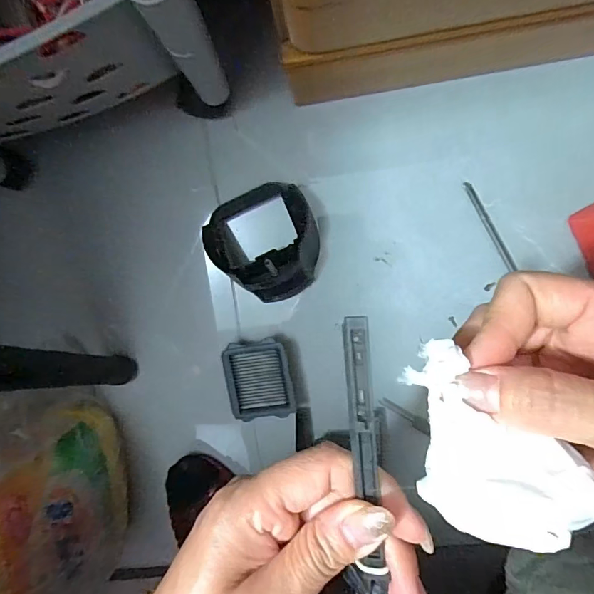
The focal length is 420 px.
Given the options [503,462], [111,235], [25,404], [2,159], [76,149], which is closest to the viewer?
[503,462]

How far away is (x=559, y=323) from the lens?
0.16 meters

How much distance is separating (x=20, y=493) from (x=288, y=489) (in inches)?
11.31

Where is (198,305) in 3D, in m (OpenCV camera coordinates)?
(-0.165, 0.014, 0.707)

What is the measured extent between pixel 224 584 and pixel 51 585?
0.30 meters

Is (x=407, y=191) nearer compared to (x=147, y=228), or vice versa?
(x=407, y=191)

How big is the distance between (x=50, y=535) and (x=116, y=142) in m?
0.46

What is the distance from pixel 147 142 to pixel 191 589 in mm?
574

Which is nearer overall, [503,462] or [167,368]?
[503,462]

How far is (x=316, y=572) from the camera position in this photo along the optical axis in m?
0.16

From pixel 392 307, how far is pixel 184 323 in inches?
14.61

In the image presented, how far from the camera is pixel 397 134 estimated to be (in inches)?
16.93

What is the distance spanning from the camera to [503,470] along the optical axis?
0.14m

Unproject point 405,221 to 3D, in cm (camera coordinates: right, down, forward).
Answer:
(11.4, -7.9, 44.6)

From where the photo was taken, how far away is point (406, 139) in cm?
42.8

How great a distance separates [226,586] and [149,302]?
541 millimetres

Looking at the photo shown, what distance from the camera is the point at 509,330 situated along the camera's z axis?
0.16 meters

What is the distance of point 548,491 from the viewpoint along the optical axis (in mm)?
137

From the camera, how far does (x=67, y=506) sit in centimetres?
38.4

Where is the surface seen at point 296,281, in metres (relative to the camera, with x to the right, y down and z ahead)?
(0.000, -0.016, 0.433)

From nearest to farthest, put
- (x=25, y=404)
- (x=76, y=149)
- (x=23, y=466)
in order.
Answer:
(x=23, y=466) < (x=25, y=404) < (x=76, y=149)

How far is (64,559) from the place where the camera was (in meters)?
0.37

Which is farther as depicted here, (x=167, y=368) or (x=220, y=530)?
(x=167, y=368)
